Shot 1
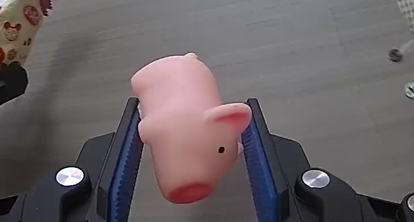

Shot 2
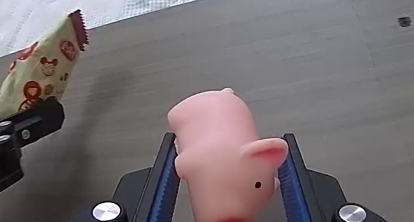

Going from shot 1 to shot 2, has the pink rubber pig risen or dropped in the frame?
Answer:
dropped
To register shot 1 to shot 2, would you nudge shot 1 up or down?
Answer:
down
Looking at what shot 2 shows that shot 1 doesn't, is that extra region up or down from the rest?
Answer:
up
